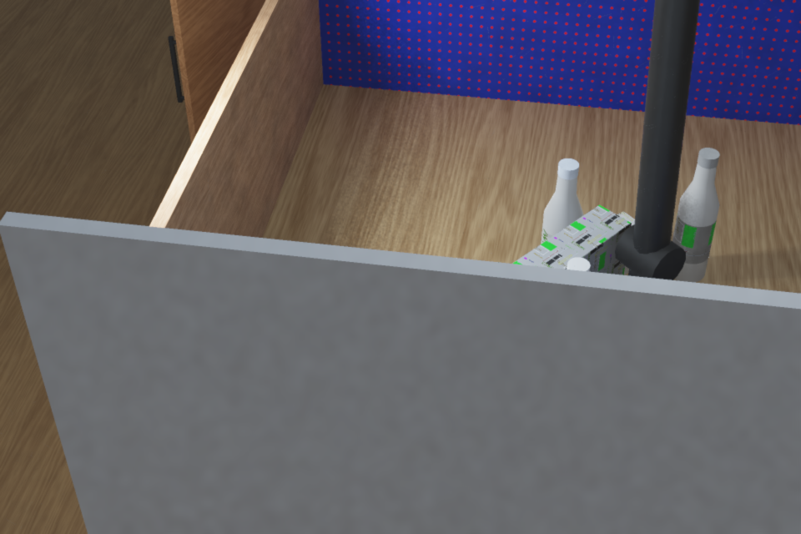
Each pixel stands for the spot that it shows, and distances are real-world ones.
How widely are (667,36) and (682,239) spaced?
0.53 metres

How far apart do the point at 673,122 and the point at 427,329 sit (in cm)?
55.4

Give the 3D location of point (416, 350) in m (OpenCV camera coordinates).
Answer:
(0.015, 0.077, 1.122)

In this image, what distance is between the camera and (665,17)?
139.6 cm

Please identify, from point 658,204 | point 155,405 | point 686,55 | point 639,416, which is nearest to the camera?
point 639,416

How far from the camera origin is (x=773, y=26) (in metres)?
2.13

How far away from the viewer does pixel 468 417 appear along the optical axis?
1171 mm

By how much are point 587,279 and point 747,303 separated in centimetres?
13.5

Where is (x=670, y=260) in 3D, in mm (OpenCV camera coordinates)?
(370, -9, 1649)

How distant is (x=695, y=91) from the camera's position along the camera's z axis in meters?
2.24

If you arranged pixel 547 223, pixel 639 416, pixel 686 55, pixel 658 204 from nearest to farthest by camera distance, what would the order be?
pixel 639 416 → pixel 686 55 → pixel 658 204 → pixel 547 223

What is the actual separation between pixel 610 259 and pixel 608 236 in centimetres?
4.7

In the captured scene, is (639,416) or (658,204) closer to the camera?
(639,416)

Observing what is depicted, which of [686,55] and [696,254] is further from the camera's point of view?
[696,254]

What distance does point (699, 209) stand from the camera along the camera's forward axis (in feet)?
5.98

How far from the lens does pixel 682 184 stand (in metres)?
2.11

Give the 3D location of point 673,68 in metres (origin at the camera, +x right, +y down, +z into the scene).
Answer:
(0.327, -0.237, 1.438)

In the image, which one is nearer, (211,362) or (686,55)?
(211,362)

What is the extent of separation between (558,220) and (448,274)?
2.559 ft

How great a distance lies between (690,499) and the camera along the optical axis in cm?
119.5

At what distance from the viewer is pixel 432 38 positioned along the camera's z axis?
88.86 inches

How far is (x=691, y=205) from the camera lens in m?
1.83

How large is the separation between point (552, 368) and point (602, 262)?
0.64 m
